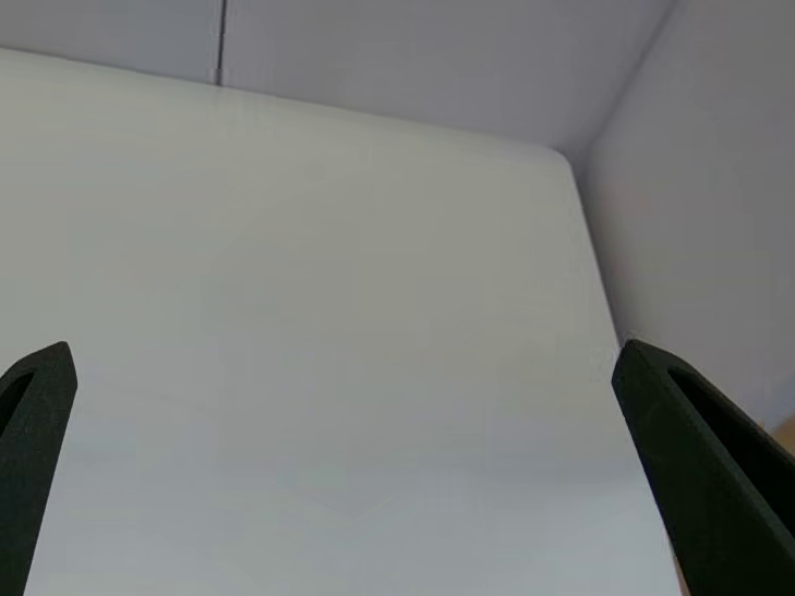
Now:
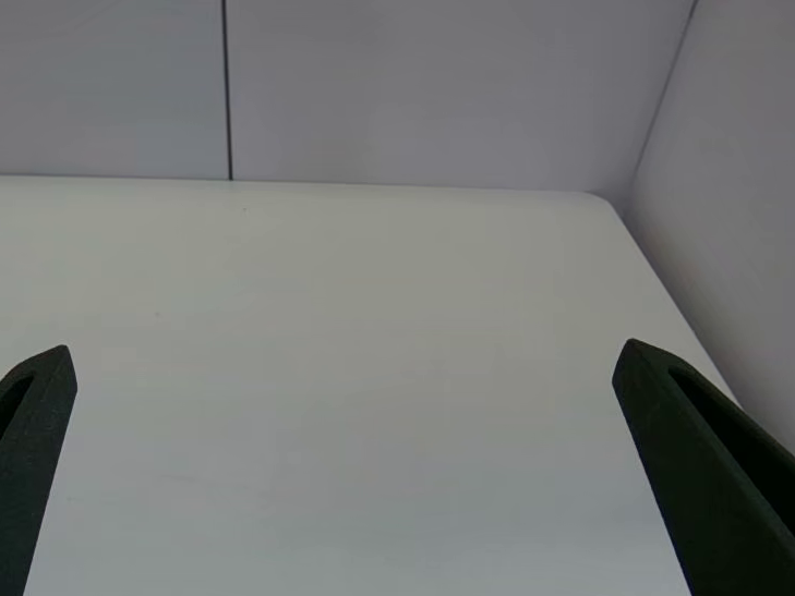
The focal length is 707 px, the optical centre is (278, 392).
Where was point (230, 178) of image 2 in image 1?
[217, 81]
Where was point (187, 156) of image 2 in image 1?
[175, 55]
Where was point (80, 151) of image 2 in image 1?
[68, 35]
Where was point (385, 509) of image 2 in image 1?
[313, 441]
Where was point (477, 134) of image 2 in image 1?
[456, 77]
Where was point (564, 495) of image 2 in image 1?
[459, 444]
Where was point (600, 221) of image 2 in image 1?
[553, 179]
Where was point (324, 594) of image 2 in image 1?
[255, 507]
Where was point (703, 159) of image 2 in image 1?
[650, 145]
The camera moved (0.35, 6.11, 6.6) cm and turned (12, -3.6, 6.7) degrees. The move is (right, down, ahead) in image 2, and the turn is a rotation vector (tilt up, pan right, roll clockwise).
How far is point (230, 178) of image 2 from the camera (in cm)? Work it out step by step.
Same point in image 1: (217, 81)
Lens distortion: small
Corrected for the turn = (217, 81) rotated by (-12, 3.6, -6.7) degrees = (239, 252)
Disparity in y = 252 - 178 = 74 px
Pixels from centre = 252 - 392 = -140 px
Depth = (focal length * move down - pixels from centre * move ahead) / disparity = (707 * 6.11 - (-140) * 6.6) / 74 = (4319.77 - (-924)) / 74 = 5243.77 / 74 = 70.9 cm
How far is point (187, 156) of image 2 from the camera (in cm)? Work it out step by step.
Same point in image 1: (175, 55)
Lens distortion: small
Corrected for the turn = (175, 55) rotated by (-12, 3.6, -6.7) degrees = (198, 234)
Disparity in y = 234 - 156 = 78 px
Pixels from centre = 234 - 392 = -158 px
Depth = (focal length * move down - pixels from centre * move ahead) / disparity = (707 * 6.11 - (-158) * 6.6) / 78 = (4319.77 - (-1042.8)) / 78 = 5362.57 / 78 = 68.8 cm
